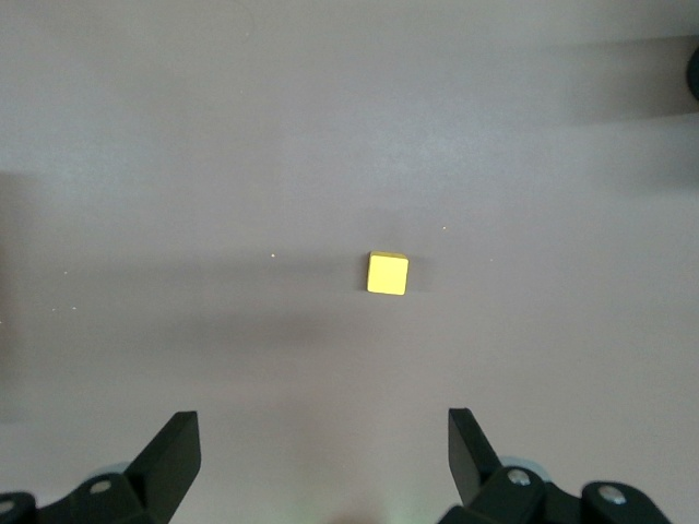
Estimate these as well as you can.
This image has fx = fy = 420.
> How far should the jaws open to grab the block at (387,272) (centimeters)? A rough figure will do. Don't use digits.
Five centimetres.
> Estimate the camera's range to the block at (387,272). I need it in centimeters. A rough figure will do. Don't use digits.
Fifty-six centimetres.
